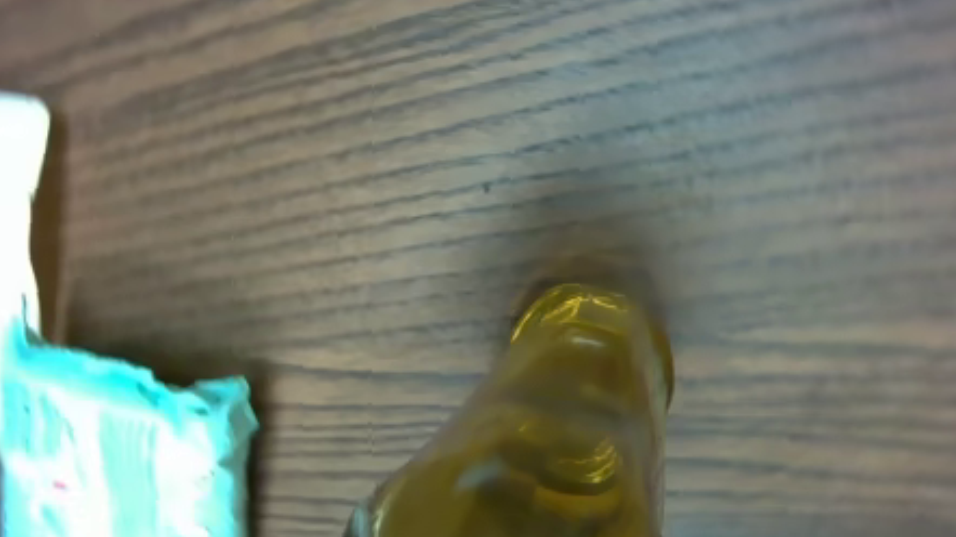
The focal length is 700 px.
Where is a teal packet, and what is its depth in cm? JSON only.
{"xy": [124, 444], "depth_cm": 18.5}
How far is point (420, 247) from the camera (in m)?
0.201
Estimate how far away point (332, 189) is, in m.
0.202
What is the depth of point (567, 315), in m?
0.192
